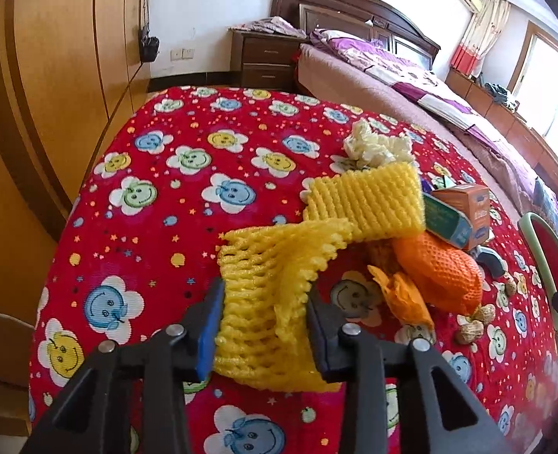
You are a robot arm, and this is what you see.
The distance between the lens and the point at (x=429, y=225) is 120mm.
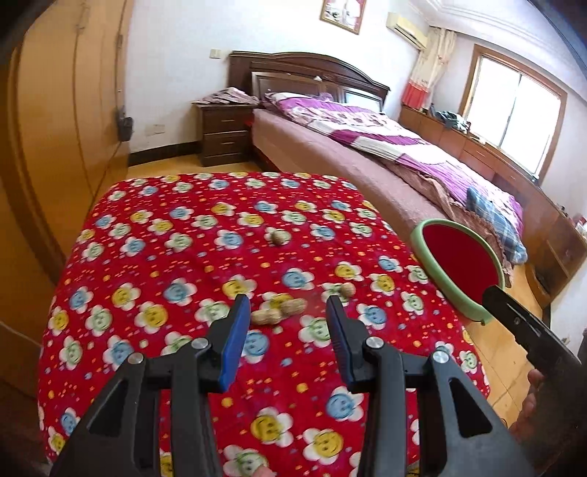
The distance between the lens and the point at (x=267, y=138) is 1452mm.
